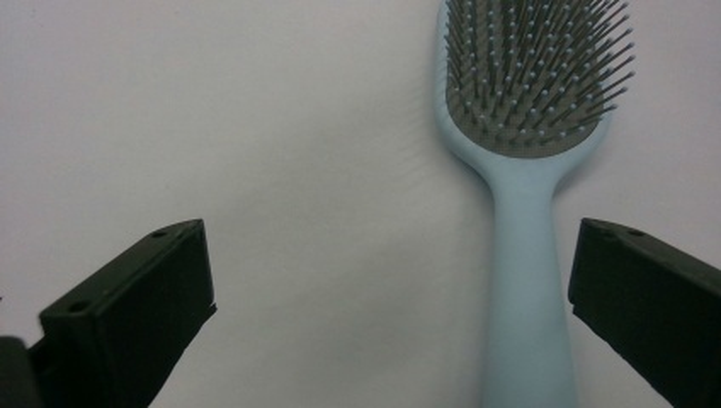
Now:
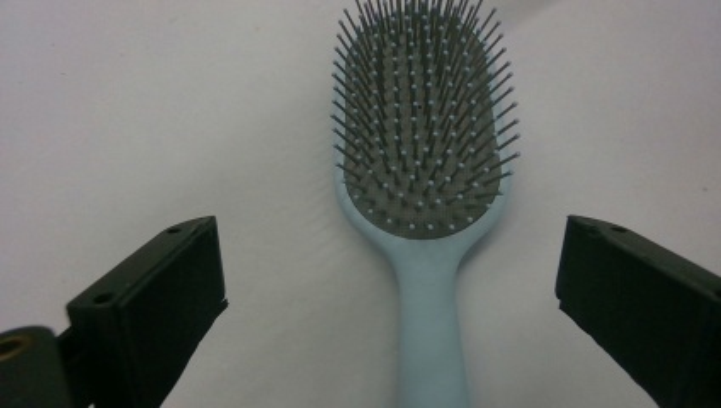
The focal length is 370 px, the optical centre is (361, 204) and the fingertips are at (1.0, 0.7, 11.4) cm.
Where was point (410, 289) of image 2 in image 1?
[507, 205]
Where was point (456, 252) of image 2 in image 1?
[556, 172]
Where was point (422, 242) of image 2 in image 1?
[522, 161]
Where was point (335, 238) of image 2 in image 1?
[427, 165]
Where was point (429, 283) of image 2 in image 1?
[526, 204]
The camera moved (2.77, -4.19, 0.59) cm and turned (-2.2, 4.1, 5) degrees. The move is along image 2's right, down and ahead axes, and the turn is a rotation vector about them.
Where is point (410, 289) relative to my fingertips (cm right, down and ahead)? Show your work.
Match in image 1: (507, 205)
Lens distortion: small
Without the rotation = (507, 205) rotated by (2.2, -4.1, -5) degrees = (476, 180)
Disparity in y = 180 - 289 = -109 px
Pixels from centre = 180 - 204 = -24 px
Depth = (focal length * move down - pixels from centre * move ahead) / disparity = (370 * (-4.19) - (-24) * 0.59) / (-109) = (-1550.3 - (-14.16)) / (-109) = -1536.14 / (-109) = 14.1 cm
Right of the camera = (x - centre x) * depth / focal length = (410 - 361) * 14.1 / 370 = 1.9 cm
Down from the camera = (y - centre y) * depth / focal length = (289 - 204) * 14.1 / 370 = 3.2 cm
Offset = (right, down, depth) - fingertips = (1.9, 3.2, 14.1) - (1.0, 0.7, 11.4) = (0.9, 2.5, 2.7) cm
Is that point where the fingertips would close? no
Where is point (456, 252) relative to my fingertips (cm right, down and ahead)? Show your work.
Match in image 1: (556, 172)
Lens distortion: small
Without the rotation = (556, 172) rotated by (2.2, -4.1, -5) degrees = (520, 144)
Disparity in y = 144 - 252 = -108 px
Pixels from centre = 144 - 204 = -60 px
Depth = (focal length * move down - pixels from centre * move ahead) / disparity = (370 * (-4.19) - (-60) * 0.59) / (-108) = (-1550.3 - (-35.4)) / (-108) = -1514.9 / (-108) = 14.0 cm
Right of the camera = (x - centre x) * depth / focal length = (456 - 361) * 14.0 / 370 = 3.6 cm
Down from the camera = (y - centre y) * depth / focal length = (252 - 204) * 14.0 / 370 = 1.8 cm
Offset = (right, down, depth) - fingertips = (3.6, 1.8, 14.0) - (1.0, 0.7, 11.4) = (2.6, 1.1, 2.6) cm
Is that point where the fingertips would close? no
